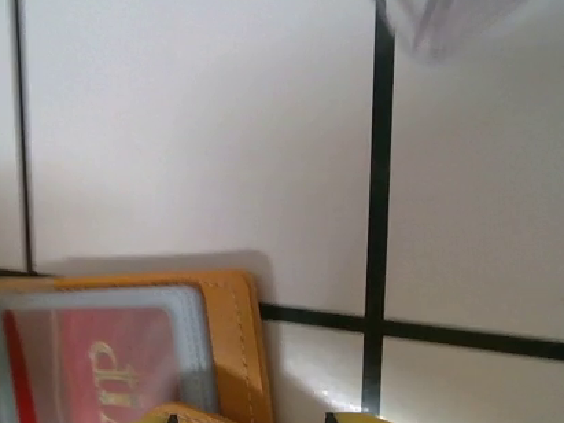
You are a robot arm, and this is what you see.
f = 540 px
Prompt: Depth reading at the surface at x=349, y=99?
Response: 11.1 centimeters

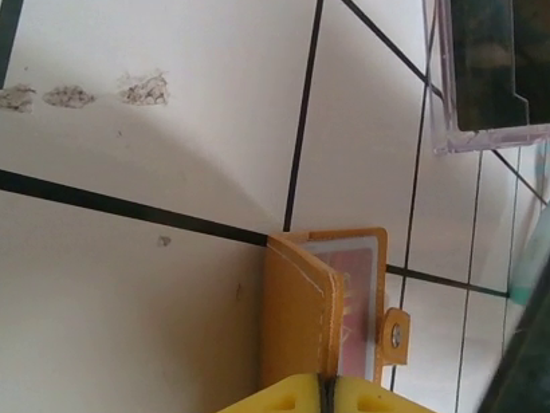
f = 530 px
Prompt: Depth reading at the surface at x=337, y=87?
Response: 20.5 centimeters

